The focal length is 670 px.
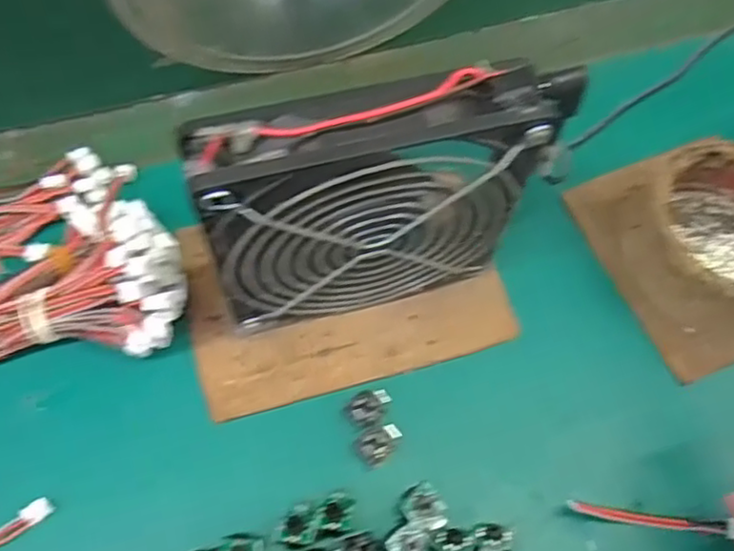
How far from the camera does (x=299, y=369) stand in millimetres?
298

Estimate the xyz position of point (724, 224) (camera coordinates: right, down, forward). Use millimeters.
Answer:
(181, -26, 339)

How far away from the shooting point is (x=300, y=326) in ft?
1.004

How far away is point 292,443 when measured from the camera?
0.295m

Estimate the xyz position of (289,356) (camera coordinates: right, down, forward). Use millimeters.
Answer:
(-35, 36, 300)

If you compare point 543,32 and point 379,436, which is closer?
point 379,436

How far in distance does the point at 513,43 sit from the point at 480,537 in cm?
28.3

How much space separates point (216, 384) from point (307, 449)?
0.161 ft

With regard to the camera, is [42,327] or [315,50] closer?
[42,327]

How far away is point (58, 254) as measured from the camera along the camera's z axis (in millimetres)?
302

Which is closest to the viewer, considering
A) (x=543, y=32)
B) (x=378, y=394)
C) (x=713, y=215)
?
(x=378, y=394)

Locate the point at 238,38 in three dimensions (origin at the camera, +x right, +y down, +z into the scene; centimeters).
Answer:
(-6.5, -11.9, 33.6)

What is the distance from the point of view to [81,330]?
0.284m

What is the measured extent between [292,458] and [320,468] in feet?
0.044

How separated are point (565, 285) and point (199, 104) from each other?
0.711 feet

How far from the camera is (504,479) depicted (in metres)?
0.293

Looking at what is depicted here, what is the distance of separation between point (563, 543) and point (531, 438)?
4.5 centimetres

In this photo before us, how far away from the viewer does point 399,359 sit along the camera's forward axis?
0.995 ft

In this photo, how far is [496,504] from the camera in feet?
0.941

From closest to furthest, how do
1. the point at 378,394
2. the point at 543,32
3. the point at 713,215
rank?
the point at 378,394 < the point at 713,215 < the point at 543,32

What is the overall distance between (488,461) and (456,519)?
0.098ft

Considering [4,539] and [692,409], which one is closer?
[4,539]

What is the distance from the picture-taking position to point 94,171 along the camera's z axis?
33.0 cm
